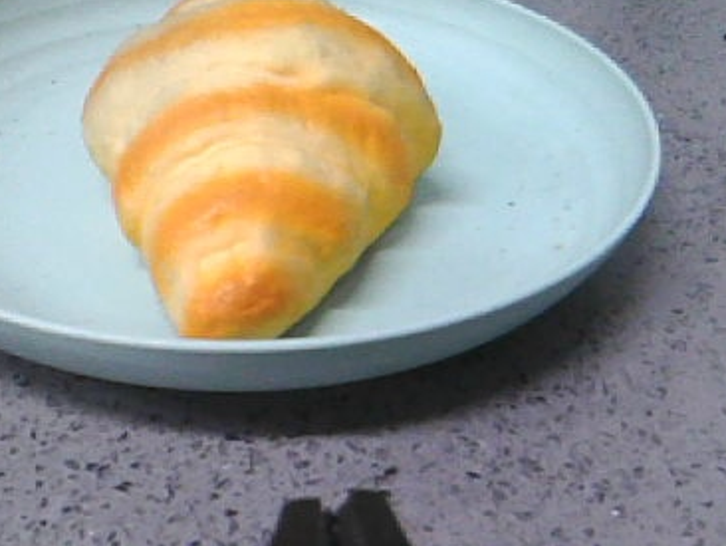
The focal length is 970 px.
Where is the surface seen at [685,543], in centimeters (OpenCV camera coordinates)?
(5.7, 4.8, 17.3)

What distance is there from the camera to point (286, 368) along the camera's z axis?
17.8 centimetres

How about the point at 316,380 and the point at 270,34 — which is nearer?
the point at 316,380

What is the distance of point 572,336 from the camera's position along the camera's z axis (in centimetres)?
21.9

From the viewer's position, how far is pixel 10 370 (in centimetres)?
19.9

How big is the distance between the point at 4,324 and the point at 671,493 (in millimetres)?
128

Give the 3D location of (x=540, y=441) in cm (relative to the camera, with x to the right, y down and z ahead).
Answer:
(3.5, 3.3, 19.2)

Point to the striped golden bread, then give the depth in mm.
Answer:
(254, 149), 208 mm

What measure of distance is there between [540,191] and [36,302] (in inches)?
5.13

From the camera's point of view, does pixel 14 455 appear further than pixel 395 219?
No

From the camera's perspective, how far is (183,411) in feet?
0.632

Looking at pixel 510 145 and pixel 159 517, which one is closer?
pixel 159 517

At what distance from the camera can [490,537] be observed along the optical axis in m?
0.172

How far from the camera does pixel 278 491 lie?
0.583ft

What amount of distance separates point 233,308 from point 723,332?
0.112 m

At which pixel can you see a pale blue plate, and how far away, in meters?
[536, 187], 0.260 meters

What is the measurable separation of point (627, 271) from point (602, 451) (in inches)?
2.53

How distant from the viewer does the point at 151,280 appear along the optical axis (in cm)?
22.2

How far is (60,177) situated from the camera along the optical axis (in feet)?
0.831
